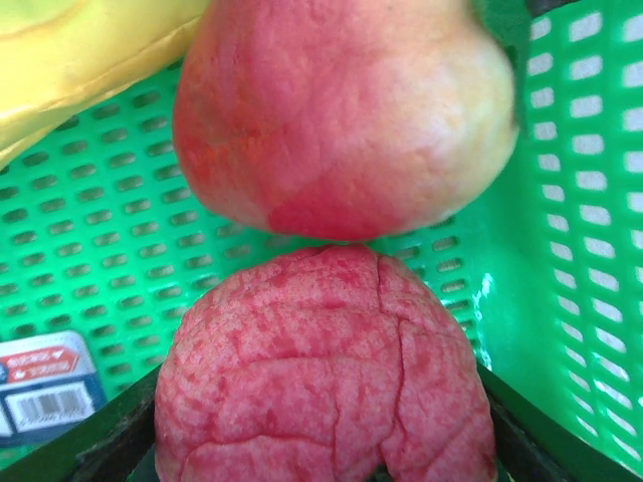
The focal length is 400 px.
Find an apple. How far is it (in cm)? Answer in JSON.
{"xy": [342, 110], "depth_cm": 5.9}
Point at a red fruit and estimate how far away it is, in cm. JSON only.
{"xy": [322, 382], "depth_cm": 6.6}
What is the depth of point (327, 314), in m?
0.07
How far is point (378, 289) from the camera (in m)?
0.08
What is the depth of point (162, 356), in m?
0.12
